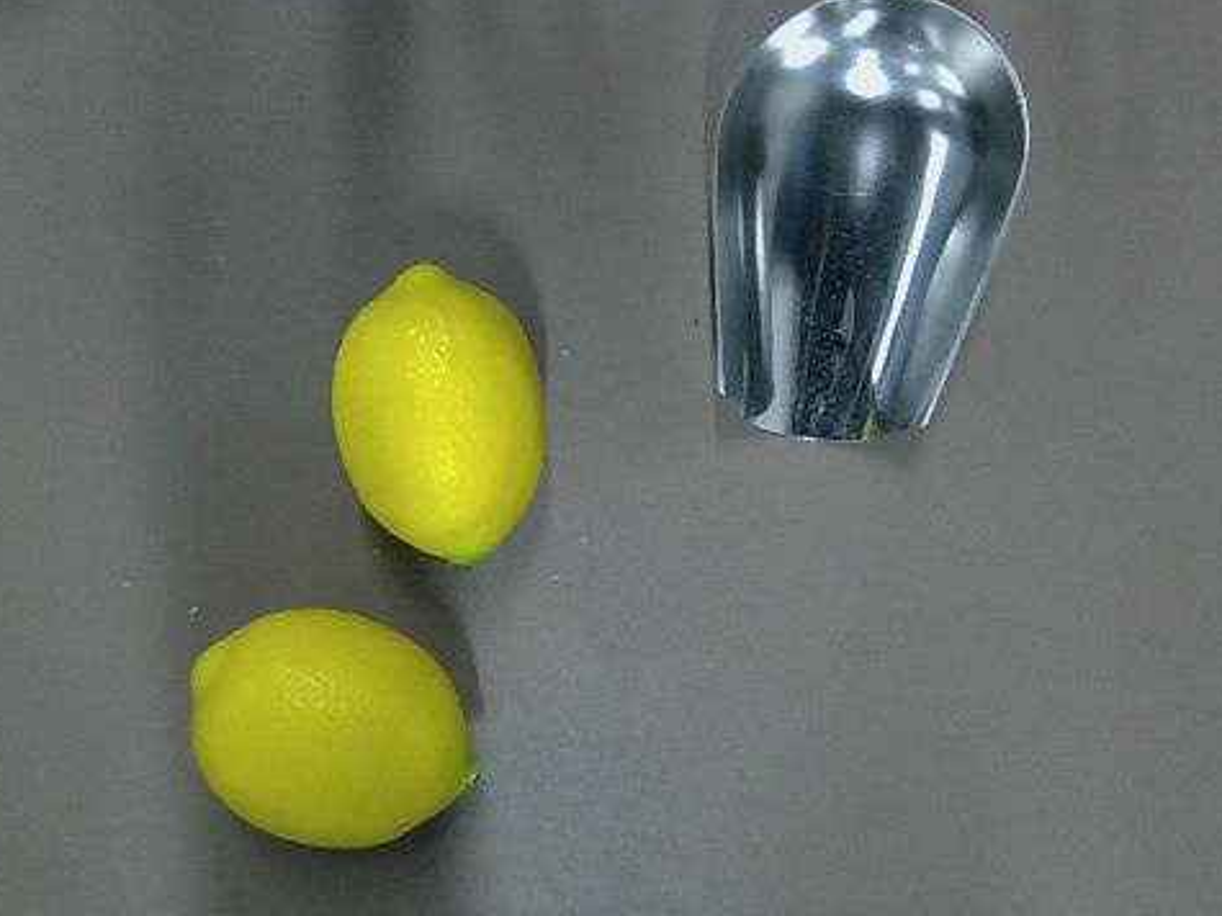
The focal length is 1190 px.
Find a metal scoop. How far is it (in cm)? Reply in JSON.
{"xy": [873, 119], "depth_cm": 37.2}
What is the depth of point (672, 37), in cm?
40.7
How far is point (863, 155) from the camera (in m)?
0.375
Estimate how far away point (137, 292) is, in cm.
40.4
